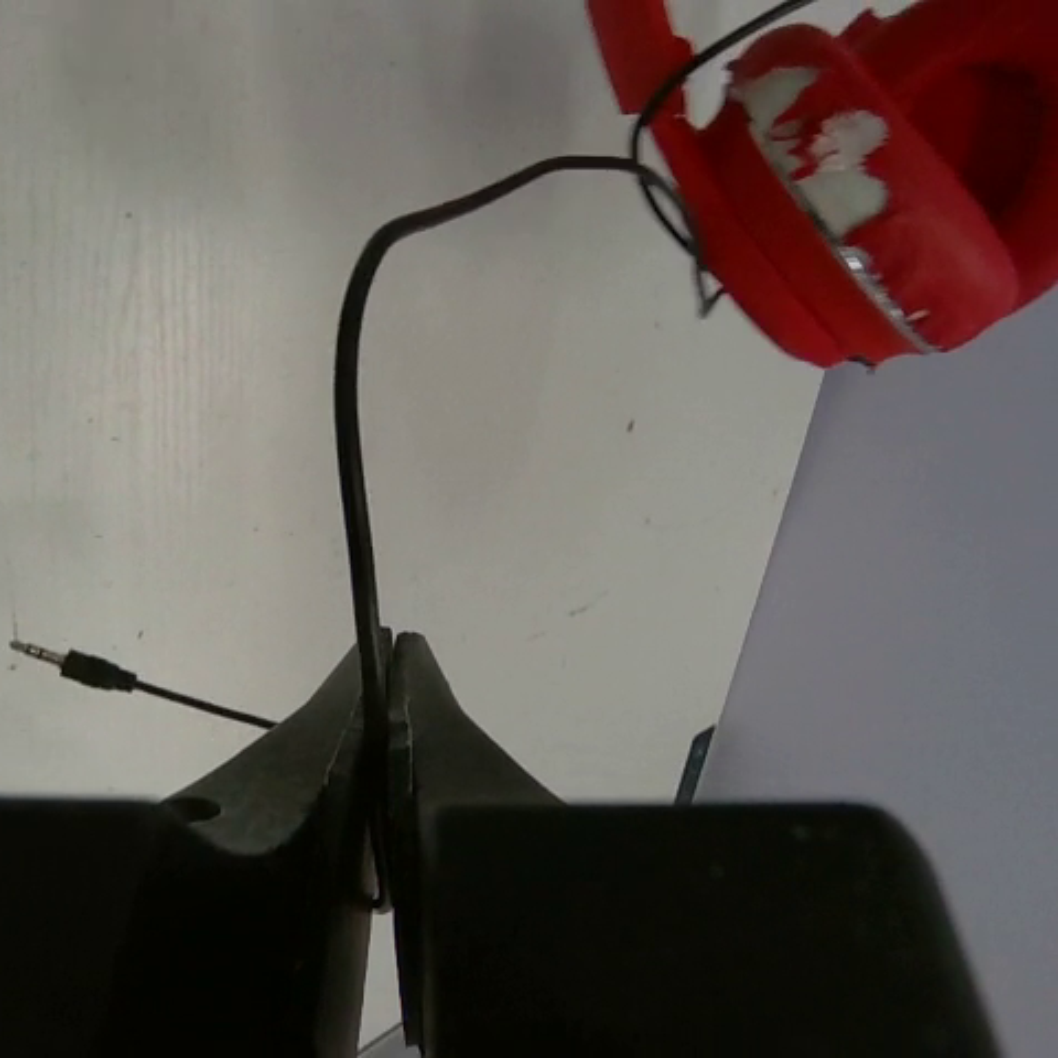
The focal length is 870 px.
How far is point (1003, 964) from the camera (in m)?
0.579
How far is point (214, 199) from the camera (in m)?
0.276
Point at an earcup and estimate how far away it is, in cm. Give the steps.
Location: (818, 164)
Edges: (738, 62), (958, 343)
Span in pixels = sqrt((958 - 738)**2 + (343 - 62)**2) = 357 px
True span ~ 8.3 cm
Distance = focal length * true span / span in pixels = 870 * 8.3 / 357 = 20.2 cm
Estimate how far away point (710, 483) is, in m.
0.551
